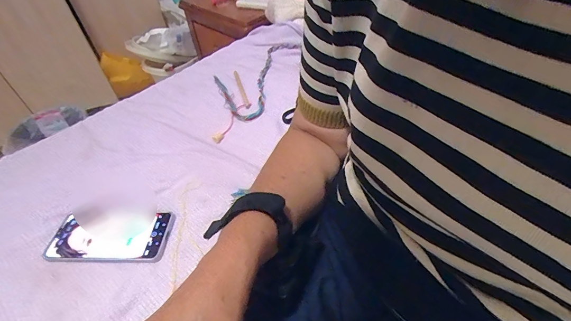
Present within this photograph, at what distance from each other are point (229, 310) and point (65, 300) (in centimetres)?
31.0

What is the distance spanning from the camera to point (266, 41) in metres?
0.854

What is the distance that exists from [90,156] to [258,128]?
0.988 ft

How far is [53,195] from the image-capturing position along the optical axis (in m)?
0.491

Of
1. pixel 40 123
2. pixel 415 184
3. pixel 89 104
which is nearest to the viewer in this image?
pixel 415 184

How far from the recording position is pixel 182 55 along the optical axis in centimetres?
145.0

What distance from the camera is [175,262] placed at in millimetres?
413

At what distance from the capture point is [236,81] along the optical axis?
2.374ft

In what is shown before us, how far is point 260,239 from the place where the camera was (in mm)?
231

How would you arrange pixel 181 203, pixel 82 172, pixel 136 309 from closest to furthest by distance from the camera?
pixel 136 309, pixel 181 203, pixel 82 172

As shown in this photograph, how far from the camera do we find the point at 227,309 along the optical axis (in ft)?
0.619

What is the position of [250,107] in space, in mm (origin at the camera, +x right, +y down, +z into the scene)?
(-70, -107, 638)

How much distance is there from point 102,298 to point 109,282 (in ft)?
0.066

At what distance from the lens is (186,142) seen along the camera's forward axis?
58.9 cm

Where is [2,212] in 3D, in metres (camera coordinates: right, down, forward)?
(-0.431, 0.080, 0.482)

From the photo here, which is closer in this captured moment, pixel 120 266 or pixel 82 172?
pixel 120 266

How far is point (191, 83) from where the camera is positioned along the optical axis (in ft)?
2.497

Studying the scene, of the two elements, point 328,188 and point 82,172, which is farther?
point 82,172

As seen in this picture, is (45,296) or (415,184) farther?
(45,296)

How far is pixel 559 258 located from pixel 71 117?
1.453m

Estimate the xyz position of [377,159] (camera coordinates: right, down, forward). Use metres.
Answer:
(0.060, -0.001, 0.206)

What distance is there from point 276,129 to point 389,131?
0.408 metres

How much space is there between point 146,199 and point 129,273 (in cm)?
12.1
